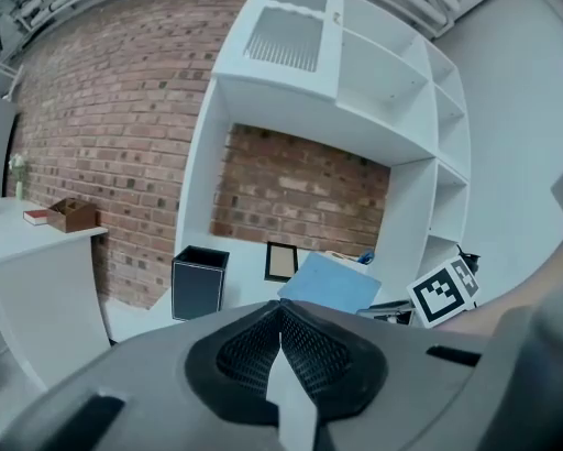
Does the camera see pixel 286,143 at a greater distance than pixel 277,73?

Yes.

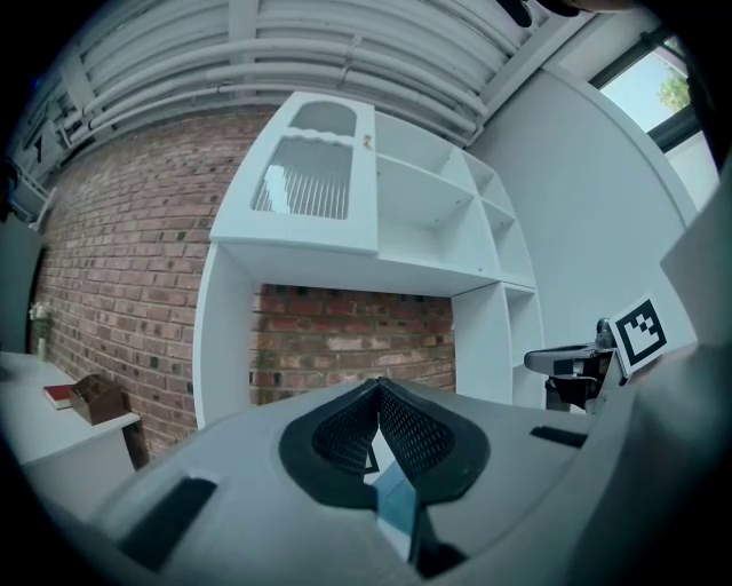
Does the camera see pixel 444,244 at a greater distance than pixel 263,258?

Yes.

